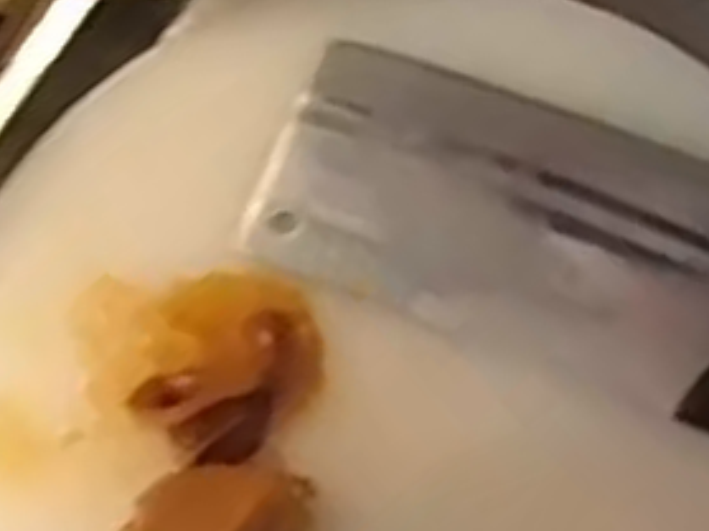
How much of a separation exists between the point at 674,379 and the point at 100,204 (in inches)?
9.29

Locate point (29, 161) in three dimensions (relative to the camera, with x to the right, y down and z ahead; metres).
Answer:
(-0.130, -0.042, 0.667)

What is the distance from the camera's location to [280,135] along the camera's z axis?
666 millimetres

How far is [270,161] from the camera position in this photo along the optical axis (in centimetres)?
66.4

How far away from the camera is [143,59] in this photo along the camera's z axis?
2.216 feet

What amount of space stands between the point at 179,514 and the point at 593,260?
18.4 centimetres

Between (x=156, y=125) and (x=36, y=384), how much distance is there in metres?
0.11

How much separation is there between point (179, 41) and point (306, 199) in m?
0.09

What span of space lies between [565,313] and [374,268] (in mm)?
77

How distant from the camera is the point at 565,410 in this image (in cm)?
62.4

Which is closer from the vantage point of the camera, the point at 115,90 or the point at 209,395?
the point at 209,395

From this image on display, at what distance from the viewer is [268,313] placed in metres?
0.64

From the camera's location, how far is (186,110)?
67.3 centimetres

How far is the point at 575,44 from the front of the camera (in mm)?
648

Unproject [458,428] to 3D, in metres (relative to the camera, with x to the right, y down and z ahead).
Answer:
(0.040, 0.062, 0.630)

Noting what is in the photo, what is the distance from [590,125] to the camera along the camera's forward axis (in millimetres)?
643

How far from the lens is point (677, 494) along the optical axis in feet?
1.99

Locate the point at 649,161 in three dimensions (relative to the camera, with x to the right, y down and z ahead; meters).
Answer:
(0.115, -0.040, 0.639)

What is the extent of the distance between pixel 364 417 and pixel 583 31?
174mm
